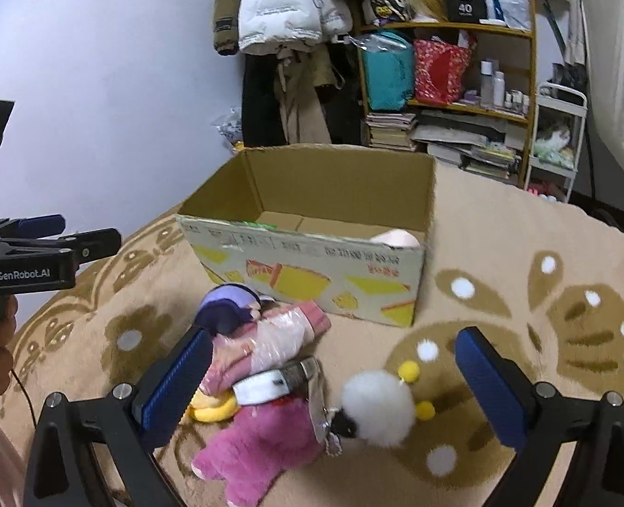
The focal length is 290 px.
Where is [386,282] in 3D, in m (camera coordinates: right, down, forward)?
(0.059, 0.023, 0.225)

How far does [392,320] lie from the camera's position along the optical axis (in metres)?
0.262

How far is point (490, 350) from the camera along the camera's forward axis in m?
0.078

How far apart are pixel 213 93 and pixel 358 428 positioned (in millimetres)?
1391

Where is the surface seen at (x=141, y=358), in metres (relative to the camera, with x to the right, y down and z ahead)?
(-0.198, 0.121, 0.275)

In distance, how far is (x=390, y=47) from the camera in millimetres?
834

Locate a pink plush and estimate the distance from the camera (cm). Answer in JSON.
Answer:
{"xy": [265, 450], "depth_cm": 17.3}

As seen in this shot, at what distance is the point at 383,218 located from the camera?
35.6 cm

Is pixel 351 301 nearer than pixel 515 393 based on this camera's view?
No

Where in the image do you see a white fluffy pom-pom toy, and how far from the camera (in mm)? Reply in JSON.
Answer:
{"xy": [378, 413], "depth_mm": 176}

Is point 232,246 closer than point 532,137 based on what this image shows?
Yes

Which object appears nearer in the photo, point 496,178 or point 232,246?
point 232,246

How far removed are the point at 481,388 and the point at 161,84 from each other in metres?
1.363

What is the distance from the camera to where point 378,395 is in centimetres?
18.4

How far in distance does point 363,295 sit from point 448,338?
0.309ft

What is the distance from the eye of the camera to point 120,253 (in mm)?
463

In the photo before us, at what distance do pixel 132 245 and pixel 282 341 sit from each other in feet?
1.368

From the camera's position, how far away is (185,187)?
125.8 cm

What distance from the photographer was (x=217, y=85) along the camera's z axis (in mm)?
1140
